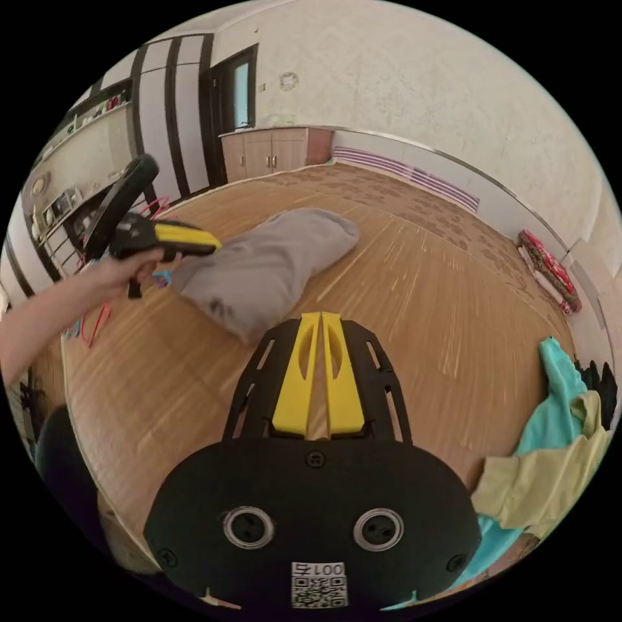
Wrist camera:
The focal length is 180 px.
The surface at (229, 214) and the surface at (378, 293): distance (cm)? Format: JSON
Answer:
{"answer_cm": 51.3}
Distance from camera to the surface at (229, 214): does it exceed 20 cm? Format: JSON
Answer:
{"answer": true}
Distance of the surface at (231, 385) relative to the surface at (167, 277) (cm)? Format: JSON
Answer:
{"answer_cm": 26.5}
